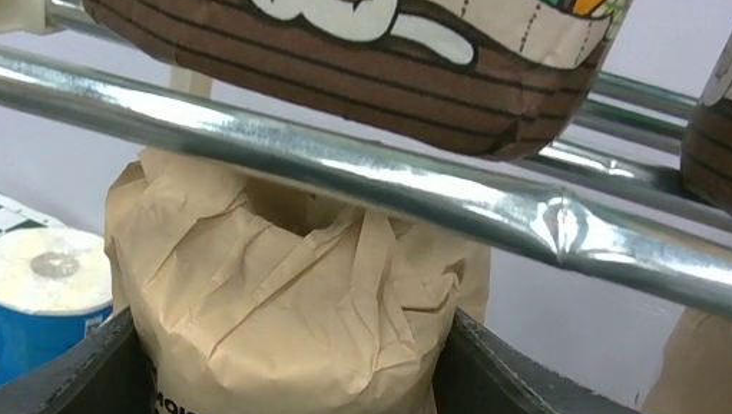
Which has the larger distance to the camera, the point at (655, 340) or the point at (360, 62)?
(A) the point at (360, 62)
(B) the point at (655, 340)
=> (B) the point at (655, 340)
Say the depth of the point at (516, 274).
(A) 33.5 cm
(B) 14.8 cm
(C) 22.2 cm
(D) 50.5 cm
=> (D) 50.5 cm
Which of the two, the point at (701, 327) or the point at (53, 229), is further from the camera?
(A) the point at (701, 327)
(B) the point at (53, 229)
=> (B) the point at (53, 229)
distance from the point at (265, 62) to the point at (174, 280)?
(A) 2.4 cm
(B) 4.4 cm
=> (B) 4.4 cm
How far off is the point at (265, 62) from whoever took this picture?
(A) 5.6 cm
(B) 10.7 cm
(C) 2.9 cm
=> (B) 10.7 cm
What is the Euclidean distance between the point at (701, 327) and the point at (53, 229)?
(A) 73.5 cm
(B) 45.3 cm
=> (B) 45.3 cm
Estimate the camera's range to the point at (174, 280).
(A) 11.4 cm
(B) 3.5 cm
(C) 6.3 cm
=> (A) 11.4 cm
